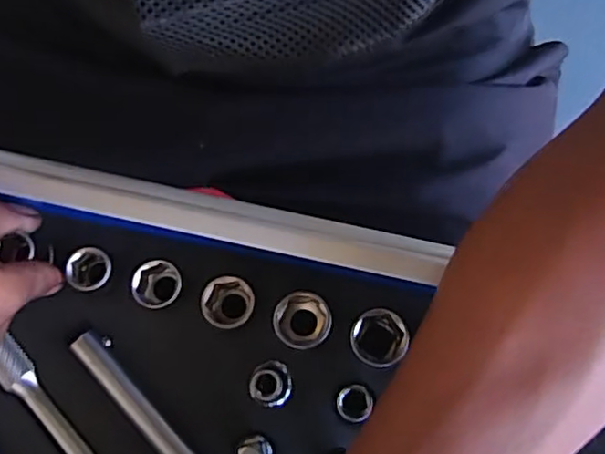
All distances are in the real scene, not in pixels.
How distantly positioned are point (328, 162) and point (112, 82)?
13.8 centimetres

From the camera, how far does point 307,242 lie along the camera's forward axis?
0.887ft

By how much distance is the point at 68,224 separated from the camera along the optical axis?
0.31 metres

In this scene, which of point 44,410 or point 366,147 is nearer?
point 44,410

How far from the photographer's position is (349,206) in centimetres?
37.4

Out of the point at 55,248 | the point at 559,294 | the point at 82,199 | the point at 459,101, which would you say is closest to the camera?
the point at 559,294

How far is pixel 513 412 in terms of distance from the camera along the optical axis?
199mm

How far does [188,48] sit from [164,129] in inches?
3.24

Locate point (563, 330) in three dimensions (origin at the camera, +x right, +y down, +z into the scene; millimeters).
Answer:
(87, 34, 196)

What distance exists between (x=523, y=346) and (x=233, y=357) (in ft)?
0.48

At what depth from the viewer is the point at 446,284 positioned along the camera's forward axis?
23.3 centimetres

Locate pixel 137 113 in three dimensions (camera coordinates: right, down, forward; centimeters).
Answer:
(-9.7, -6.8, 38.6)

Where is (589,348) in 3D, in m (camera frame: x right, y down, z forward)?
(0.096, 0.041, 0.196)

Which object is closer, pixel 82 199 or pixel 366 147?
pixel 82 199

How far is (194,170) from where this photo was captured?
0.38m

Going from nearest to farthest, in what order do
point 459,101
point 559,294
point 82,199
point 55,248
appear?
point 559,294, point 82,199, point 55,248, point 459,101

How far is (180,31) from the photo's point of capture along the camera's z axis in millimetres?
300

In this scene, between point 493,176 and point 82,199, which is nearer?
point 82,199

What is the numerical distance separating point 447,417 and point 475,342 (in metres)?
0.03

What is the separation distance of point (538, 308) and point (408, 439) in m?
0.06

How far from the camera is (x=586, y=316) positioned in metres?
0.20

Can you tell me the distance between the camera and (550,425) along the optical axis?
200 mm

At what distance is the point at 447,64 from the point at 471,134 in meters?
0.04
